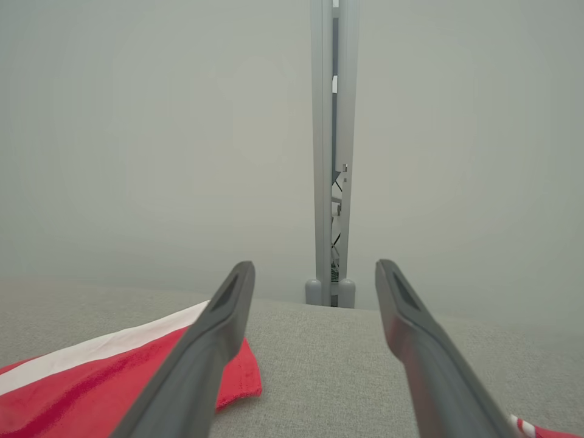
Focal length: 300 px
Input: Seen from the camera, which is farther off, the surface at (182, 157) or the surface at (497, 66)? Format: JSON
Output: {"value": "surface at (182, 157)"}
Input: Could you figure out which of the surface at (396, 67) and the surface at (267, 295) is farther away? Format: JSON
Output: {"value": "surface at (267, 295)"}
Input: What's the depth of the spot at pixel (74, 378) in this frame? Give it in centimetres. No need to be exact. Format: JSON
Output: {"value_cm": 26}
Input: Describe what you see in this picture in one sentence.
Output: Two grey gripper fingers reach over a grey speckled surface with red and white fabric on the left and a bit more at the lower right, in front of pale panels with a metal post between them.
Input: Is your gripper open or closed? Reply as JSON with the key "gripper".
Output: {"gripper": "open"}
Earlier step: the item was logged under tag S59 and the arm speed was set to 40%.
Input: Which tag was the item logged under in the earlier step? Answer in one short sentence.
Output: The item was logged under tag S59.
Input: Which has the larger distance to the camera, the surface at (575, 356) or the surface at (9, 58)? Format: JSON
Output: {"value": "surface at (9, 58)"}
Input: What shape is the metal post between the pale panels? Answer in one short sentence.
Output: It is long, straight and narrow, standing upright.
